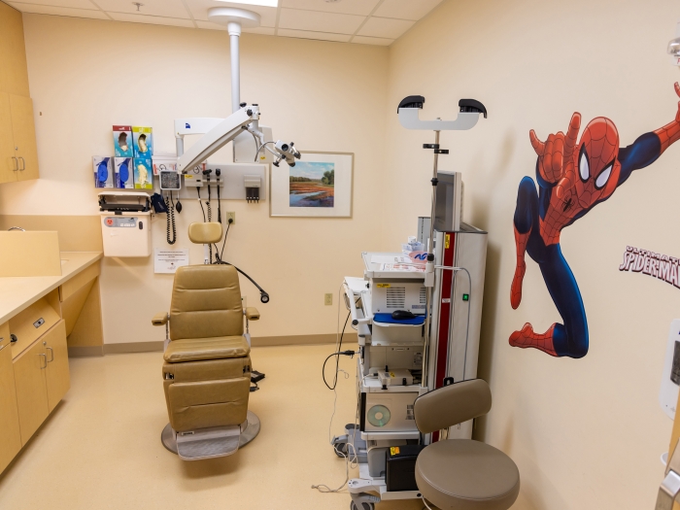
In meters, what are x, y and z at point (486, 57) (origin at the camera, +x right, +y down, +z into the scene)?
(0.76, -1.03, 2.33)

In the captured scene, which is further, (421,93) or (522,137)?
(421,93)

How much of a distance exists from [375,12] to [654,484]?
9.80ft

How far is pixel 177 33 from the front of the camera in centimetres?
360

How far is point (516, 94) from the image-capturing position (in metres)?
2.08

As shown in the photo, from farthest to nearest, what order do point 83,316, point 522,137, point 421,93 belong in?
point 83,316
point 421,93
point 522,137

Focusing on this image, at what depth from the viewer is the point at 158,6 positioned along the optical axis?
10.1 ft

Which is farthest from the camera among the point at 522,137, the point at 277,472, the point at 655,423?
the point at 277,472

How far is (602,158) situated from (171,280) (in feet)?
11.3

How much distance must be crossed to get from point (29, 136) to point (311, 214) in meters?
2.29

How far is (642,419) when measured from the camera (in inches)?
55.4

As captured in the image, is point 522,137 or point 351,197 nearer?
point 522,137

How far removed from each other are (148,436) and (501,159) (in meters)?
2.67

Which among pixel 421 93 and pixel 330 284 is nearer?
pixel 421 93

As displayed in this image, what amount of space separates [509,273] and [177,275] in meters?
2.06

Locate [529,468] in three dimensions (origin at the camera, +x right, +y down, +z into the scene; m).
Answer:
(0.85, 0.95, 1.99)

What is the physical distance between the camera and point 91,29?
349 cm

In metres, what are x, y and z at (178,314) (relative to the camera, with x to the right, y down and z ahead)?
(-1.07, 0.39, 2.97)

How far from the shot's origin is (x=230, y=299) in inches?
120

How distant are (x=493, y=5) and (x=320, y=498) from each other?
2694 mm

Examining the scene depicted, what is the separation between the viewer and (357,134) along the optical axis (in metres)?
4.04

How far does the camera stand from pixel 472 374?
2.24 meters

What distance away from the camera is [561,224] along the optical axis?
1794 mm
